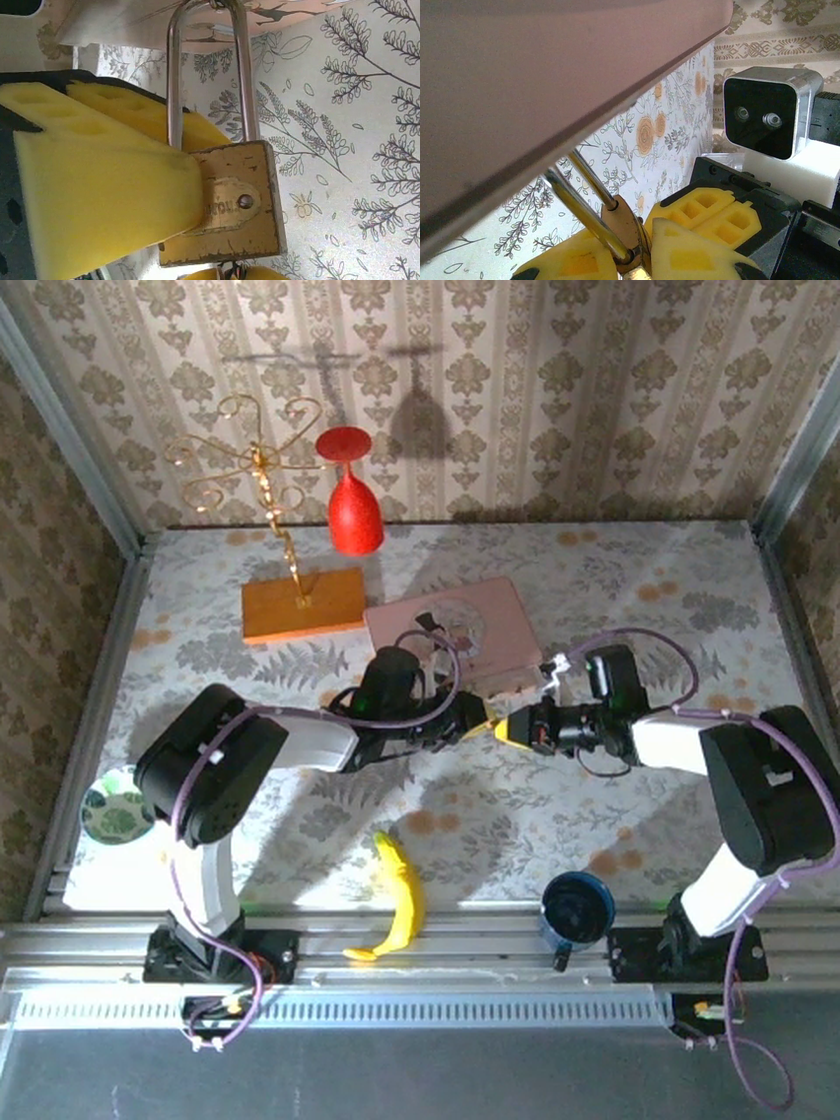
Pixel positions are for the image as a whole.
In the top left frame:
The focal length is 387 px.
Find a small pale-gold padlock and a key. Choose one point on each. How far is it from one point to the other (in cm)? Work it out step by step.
Small pale-gold padlock: pixel (225, 197), depth ~ 8.4 cm
Key: pixel (231, 273), depth ~ 8.9 cm
Offset across the image ~ 1.8 cm
Depth offset = 8.9 - 8.4 = 0.5 cm
Distance = sqrt(offset across the image**2 + depth offset**2) = sqrt(1.8**2 + 0.5**2) = 1.9 cm
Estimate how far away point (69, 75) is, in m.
0.127
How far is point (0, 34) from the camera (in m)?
0.127
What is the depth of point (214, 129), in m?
0.113
